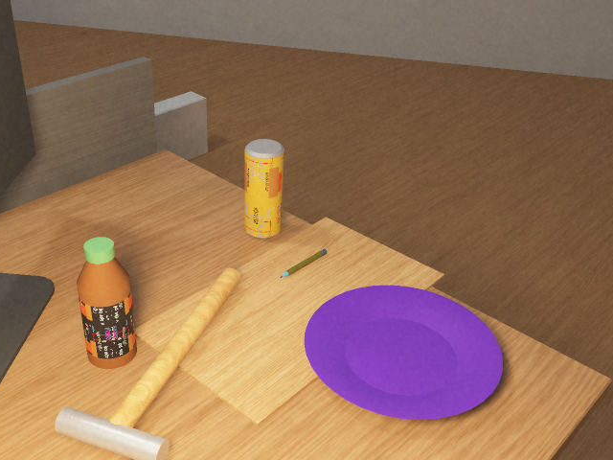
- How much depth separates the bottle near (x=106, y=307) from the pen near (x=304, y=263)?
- 21.6 cm.
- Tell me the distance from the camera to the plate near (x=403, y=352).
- The plate near (x=403, y=352) sits about 82.8 cm away.
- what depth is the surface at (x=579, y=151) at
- It's roughly 275.4 cm from the lens.
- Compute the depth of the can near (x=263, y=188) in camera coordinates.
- It's roughly 97.4 cm from the lens.
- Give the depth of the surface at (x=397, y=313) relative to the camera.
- Maybe 88.2 cm.
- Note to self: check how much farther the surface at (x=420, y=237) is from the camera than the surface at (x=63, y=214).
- Around 114.6 cm deeper.
